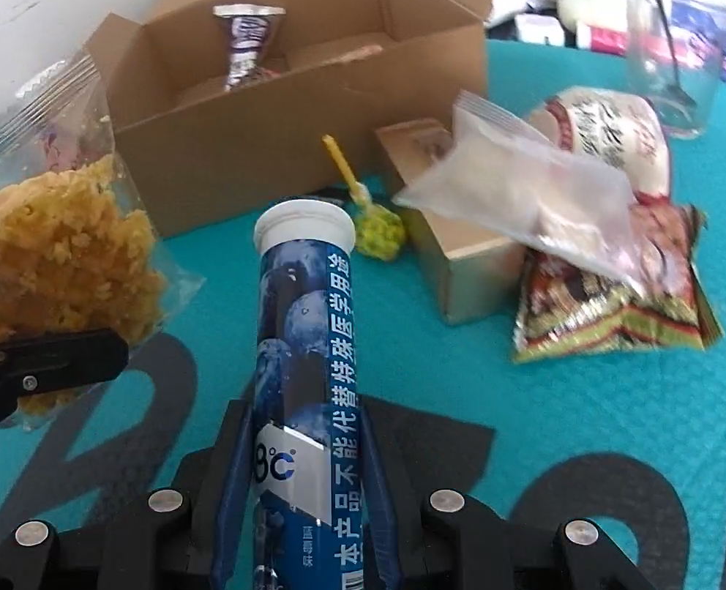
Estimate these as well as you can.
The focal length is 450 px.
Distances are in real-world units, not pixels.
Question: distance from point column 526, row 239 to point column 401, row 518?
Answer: 98 mm

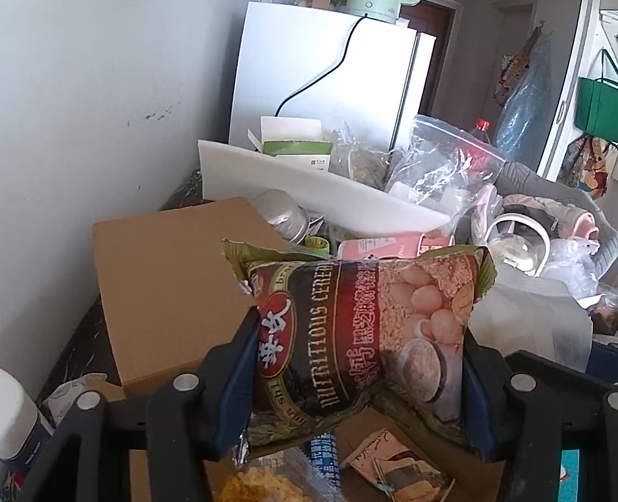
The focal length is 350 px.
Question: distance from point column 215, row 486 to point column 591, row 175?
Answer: 2134 mm

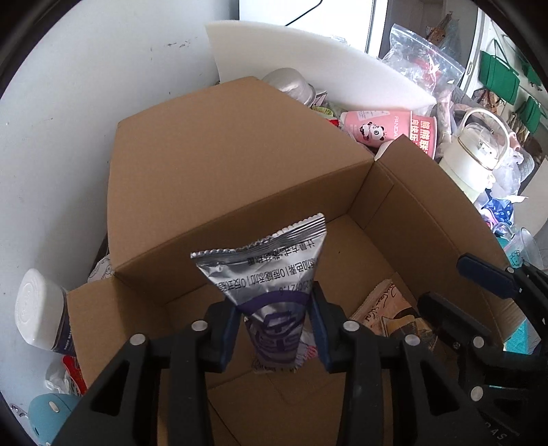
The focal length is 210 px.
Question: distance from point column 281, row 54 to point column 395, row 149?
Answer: 211 mm

